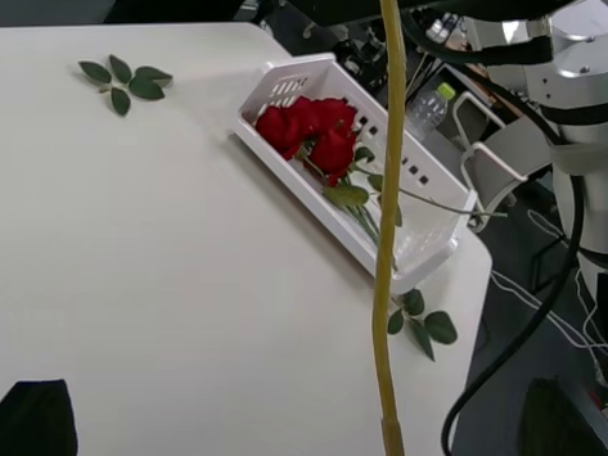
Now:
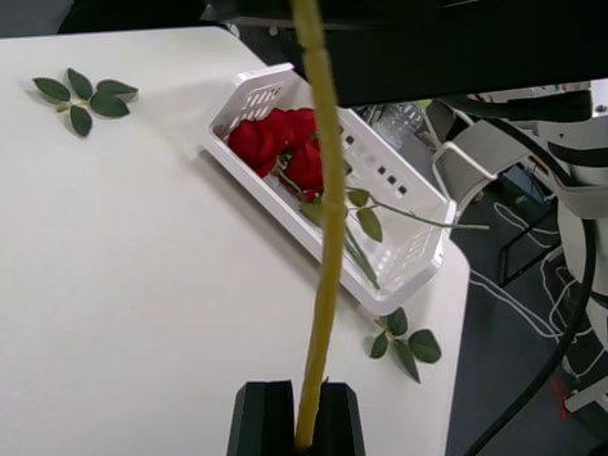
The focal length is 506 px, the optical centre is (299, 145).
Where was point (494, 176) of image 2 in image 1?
[524, 178]
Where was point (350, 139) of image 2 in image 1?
[373, 130]
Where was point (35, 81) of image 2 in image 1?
[80, 64]
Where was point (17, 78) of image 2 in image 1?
[64, 62]
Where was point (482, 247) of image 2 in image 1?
[514, 253]
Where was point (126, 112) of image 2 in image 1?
[162, 96]
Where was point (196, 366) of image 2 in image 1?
[218, 323]
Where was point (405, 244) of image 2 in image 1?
[425, 230]
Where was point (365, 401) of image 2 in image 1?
hidden
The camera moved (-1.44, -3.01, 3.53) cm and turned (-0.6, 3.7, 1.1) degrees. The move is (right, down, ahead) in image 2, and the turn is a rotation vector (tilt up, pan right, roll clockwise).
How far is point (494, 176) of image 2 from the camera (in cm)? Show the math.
Match in image 1: (524, 178)
Lens distortion: small
With the camera's turn undone = (524, 178) rotated by (0.6, -3.7, -1.1) degrees = (486, 168)
Parallax in x = 486 - 494 = -8 px, too small to triangulate
Depth by eye: about 181.3 cm
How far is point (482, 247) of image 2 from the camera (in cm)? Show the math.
Match in image 1: (514, 253)
Lens distortion: small
With the camera's turn undone = (514, 253) rotated by (0.6, -3.7, -1.1) degrees = (478, 241)
Parallax in y = 241 - 247 = -6 px, too small to triangulate
Depth by eye: about 316.1 cm
